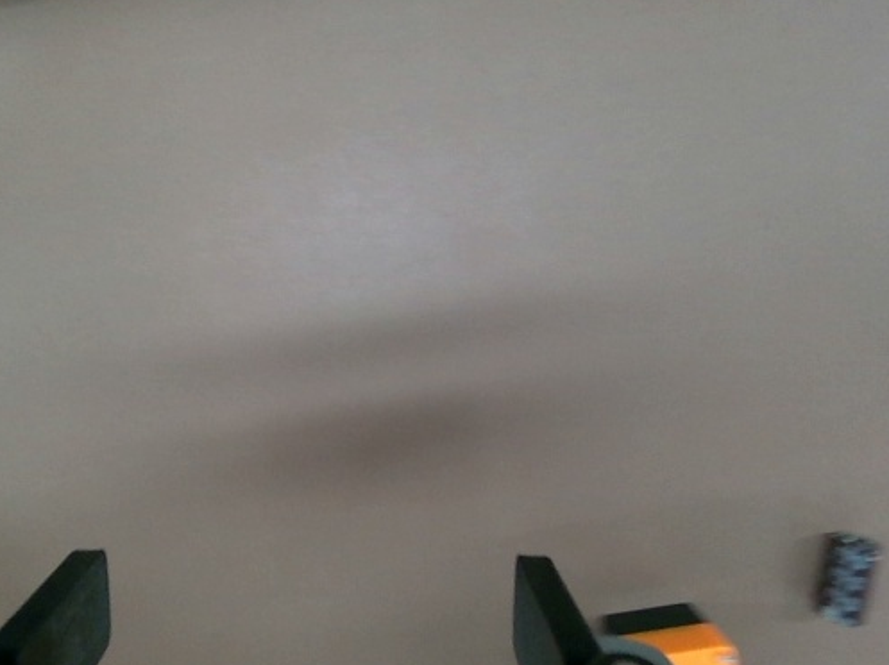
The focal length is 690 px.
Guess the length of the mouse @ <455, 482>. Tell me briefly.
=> I don't see the mouse anywhere in the frame.
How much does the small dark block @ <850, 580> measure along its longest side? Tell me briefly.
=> That's around 0.068 m.
